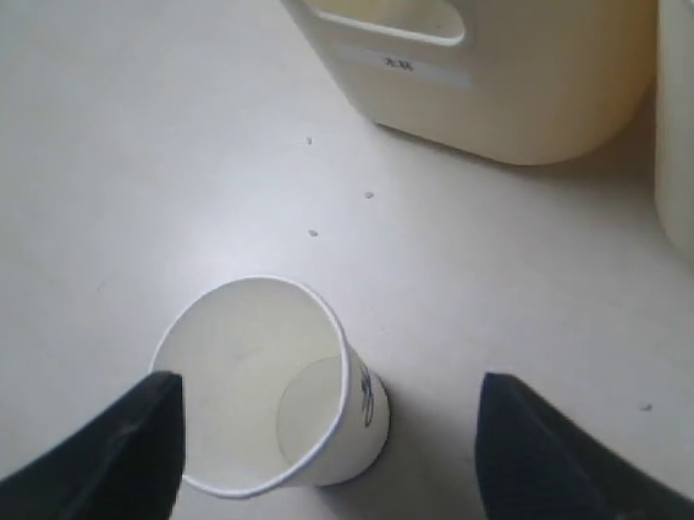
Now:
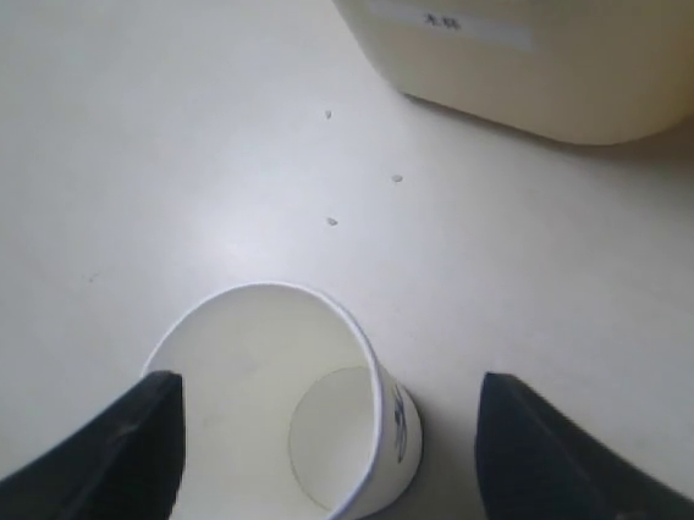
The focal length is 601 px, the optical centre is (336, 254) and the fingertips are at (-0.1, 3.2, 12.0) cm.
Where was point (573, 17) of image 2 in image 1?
[500, 63]
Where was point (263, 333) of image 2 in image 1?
[253, 324]
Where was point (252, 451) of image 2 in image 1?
[244, 427]
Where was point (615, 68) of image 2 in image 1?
[538, 102]
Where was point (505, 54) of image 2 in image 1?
[451, 91]
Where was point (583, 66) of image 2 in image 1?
[513, 100]
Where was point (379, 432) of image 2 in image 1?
[346, 394]
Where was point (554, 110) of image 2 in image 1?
[496, 136]
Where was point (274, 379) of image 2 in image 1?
[263, 366]
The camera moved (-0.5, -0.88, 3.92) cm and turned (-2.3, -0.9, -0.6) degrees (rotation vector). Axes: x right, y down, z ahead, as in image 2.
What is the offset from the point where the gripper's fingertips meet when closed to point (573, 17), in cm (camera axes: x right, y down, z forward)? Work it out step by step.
Match in image 1: (500, 63)
Lens distortion: small
Without the rotation = (500, 63) rotated by (2.3, 0.9, 0.6) degrees = (515, 37)
Shift in x = 515 - 573 = -58 px
Pixels from centre = 515 - 336 = 179 px
Depth = (focal length * move right - pixels from centre * move ahead) / shift = (601 * (-0.5) - 179 * 3.92) / (-58) = (-300.5 - 701.68) / (-58) = -1002.18 / (-58) = 17.3 cm
Right of the camera = (x - centre x) * depth / focal length = (573 - 336) * 17.3 / 601 = 6.8 cm
Down from the camera = (y - centre y) * depth / focal length = (17 - 254) * 17.3 / 601 = -6.8 cm
Offset = (right, down, depth) - fingertips = (6.8, -6.8, 17.3) - (-0.1, 3.2, 12.0) = (6.9, -10.0, 5.3) cm
Would closing now pinch that exact spot? no
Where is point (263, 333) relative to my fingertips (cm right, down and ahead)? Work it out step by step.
Match in image 1: (253, 324)
Lens distortion: small
Without the rotation = (253, 324) rotated by (2.3, 0.9, 0.6) degrees = (262, 299)
Shift in y = 299 - 333 = -34 px
Pixels from centre = 299 - 254 = 45 px
Depth = (focal length * move down - pixels from centre * move ahead) / shift = (601 * (-0.88) - 45 * 3.92) / (-34) = (-528.88 - 176.4) / (-34) = -705.28 / (-34) = 20.7 cm
Right of the camera = (x - centre x) * depth / focal length = (263 - 336) * 20.7 / 601 = -2.5 cm
Down from the camera = (y - centre y) * depth / focal length = (333 - 254) * 20.7 / 601 = 2.7 cm
Offset = (right, down, depth) - fingertips = (-2.5, 2.7, 20.7) - (-0.1, 3.2, 12.0) = (-2.4, -0.5, 8.7) cm
Would closing now pinch that exact spot? no
